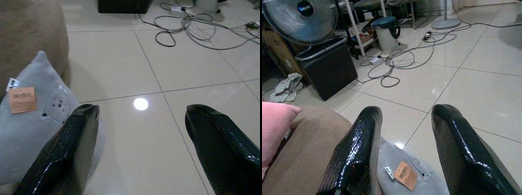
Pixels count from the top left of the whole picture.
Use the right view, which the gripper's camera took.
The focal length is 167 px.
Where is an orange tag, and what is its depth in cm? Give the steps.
Position in the image: (402, 175)
Edge pixels: (396, 168), (415, 182)
Span in the image = √((415 − 396)² + (182 − 168)²) = 24 px
Actual span ≈ 4.7 cm
Depth = focal length × actual span / span in the image = 167 × 4.7 / 24 = 32.7 cm
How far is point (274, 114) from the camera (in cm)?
42.7
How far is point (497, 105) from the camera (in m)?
0.932
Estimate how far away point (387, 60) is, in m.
1.605
